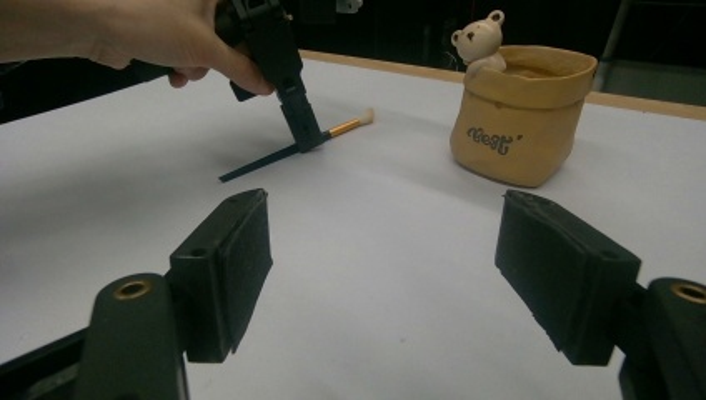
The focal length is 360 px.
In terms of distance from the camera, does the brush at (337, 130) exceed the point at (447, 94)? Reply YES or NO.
NO
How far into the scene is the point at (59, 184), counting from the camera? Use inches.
12.2
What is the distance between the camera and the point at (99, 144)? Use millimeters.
371
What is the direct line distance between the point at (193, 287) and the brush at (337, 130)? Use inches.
11.1
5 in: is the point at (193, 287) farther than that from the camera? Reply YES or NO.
NO
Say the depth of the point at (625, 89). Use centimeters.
136.6
